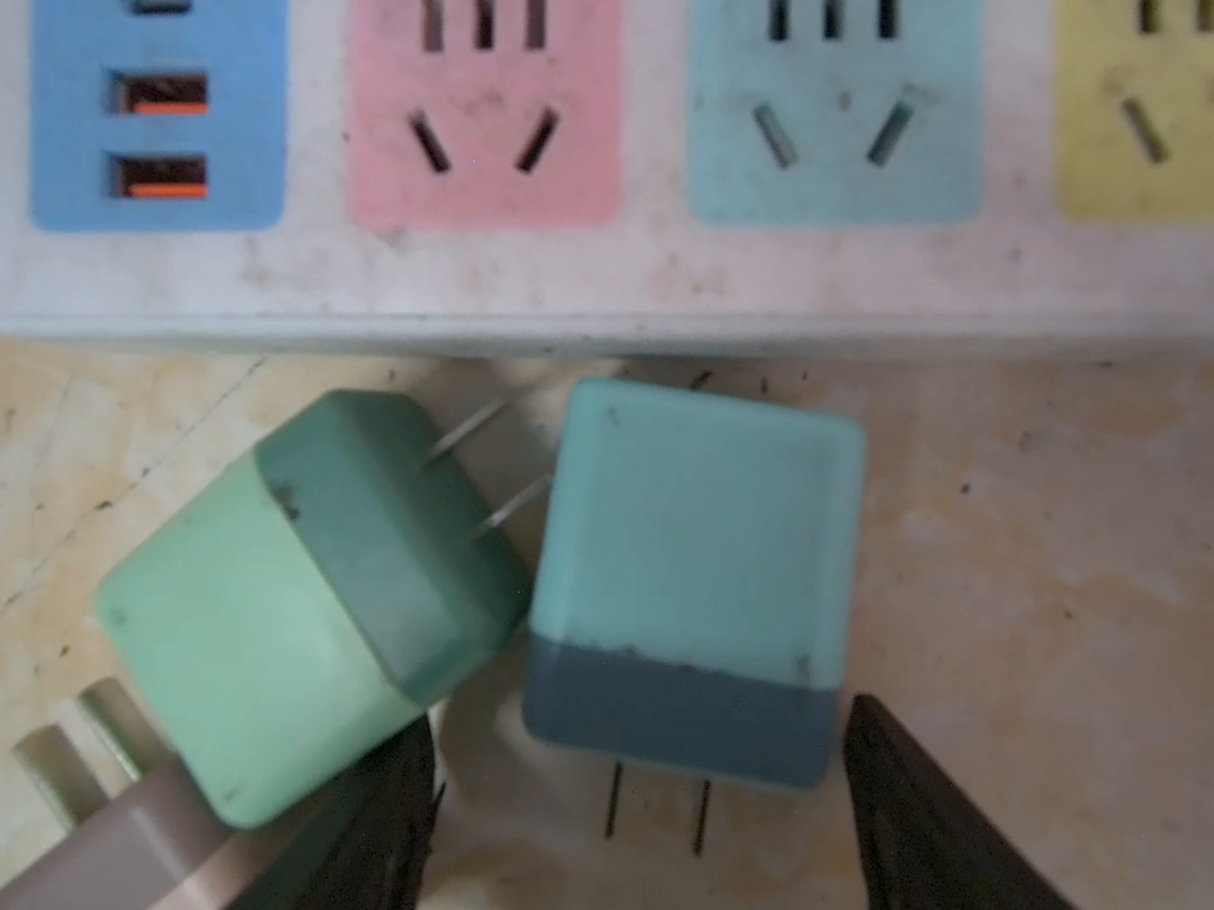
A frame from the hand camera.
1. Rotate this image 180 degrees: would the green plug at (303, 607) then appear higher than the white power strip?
yes
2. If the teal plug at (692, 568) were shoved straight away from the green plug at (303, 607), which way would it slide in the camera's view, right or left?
right
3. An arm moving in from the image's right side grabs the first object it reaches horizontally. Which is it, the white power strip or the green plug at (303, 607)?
the white power strip
